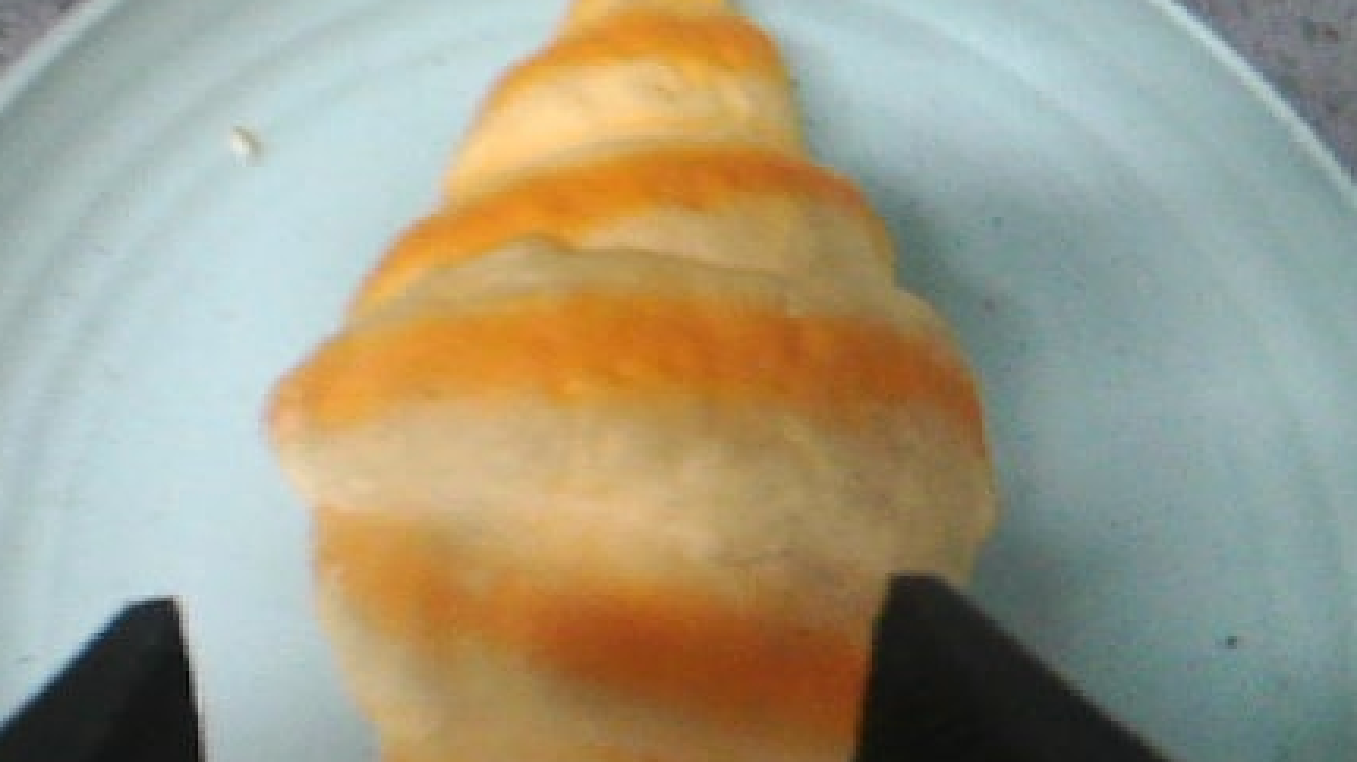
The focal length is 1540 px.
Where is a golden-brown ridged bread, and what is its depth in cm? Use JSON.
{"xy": [628, 436], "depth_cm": 15.7}
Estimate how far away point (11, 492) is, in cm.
19.6
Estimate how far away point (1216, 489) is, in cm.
20.2
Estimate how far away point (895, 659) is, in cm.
11.1
